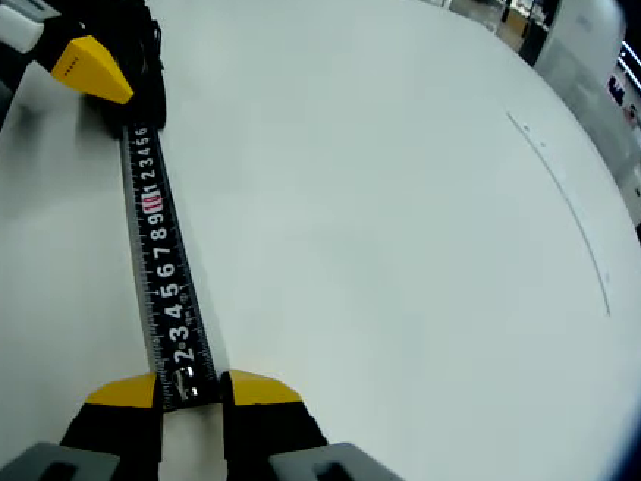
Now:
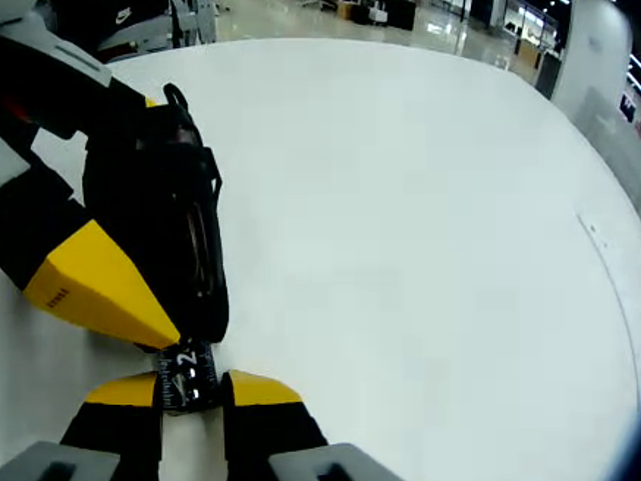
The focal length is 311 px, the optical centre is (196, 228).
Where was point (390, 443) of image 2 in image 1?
[290, 194]
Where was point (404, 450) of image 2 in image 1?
[303, 202]
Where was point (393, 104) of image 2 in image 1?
[321, 20]
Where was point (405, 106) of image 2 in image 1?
[332, 22]
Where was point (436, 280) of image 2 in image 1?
[329, 110]
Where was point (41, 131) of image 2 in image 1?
hidden
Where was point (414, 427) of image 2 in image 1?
[310, 188]
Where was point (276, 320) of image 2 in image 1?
[200, 122]
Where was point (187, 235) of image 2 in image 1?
[136, 47]
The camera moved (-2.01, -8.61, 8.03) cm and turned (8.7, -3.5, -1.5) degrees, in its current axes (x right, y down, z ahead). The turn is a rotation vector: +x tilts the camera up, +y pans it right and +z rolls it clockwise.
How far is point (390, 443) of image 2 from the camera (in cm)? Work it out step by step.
In image 1: (290, 194)
Lens distortion: too large to triangulate
Depth ~ 9.1 cm
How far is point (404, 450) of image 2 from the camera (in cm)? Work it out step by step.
In image 1: (303, 202)
Lens distortion: too large to triangulate
Depth ~ 8.7 cm
